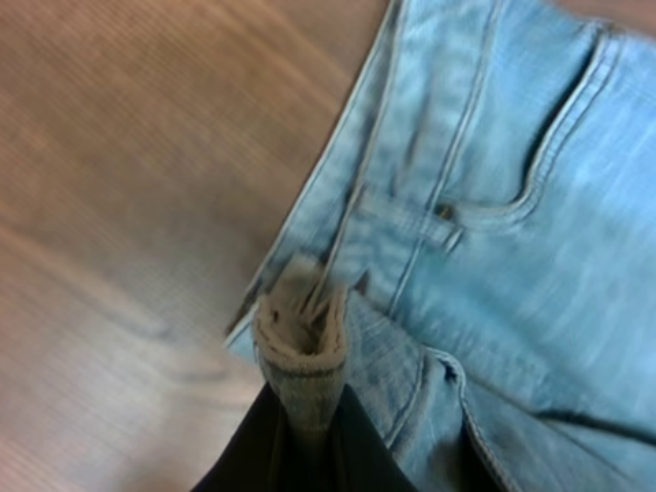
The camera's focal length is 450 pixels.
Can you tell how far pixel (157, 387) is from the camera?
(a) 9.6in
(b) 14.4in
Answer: (a) 9.6in
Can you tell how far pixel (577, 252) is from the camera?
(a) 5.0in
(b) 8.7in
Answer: (b) 8.7in
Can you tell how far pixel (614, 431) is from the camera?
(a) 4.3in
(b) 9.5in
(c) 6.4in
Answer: (b) 9.5in
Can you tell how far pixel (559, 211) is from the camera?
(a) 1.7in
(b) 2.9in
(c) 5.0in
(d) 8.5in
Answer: (d) 8.5in
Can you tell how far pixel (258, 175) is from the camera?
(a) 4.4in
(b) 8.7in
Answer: (b) 8.7in
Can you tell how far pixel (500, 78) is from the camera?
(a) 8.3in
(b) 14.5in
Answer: (a) 8.3in
